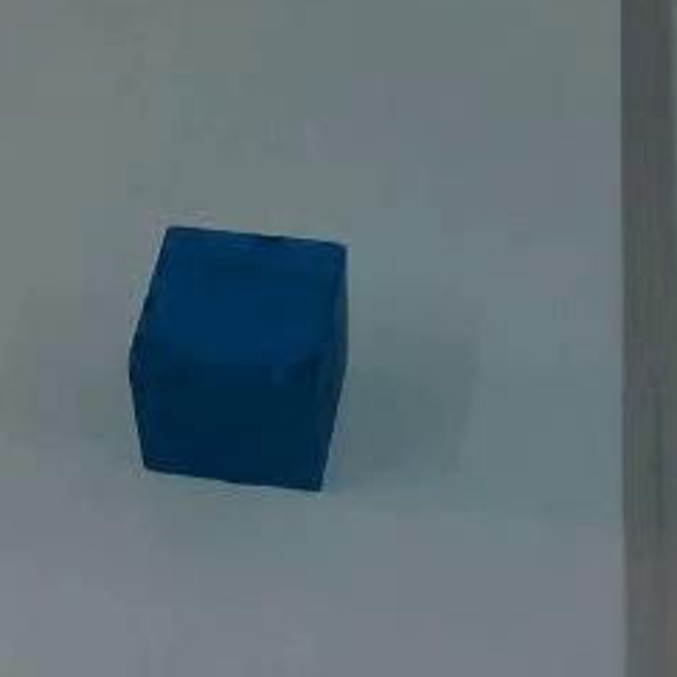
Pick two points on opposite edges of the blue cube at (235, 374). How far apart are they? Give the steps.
Actual size ~ 6.6 cm
Edges: (224, 478), (251, 235)
Size in the image = sqrt((251 - 224)**2 + (478 - 235)**2) = 244 px
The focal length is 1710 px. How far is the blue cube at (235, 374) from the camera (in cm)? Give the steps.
Distance from the camera = focal length * actual size / size in the image = 1710 * 6.6 / 244 = 46.3 cm
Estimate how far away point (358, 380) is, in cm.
48.8
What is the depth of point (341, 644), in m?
0.432
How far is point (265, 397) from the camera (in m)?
0.432
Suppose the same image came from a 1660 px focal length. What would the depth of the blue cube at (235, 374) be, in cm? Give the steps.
Distance from the camera = focal length * actual size / size in the image = 1660 * 6.6 / 244 = 44.9 cm
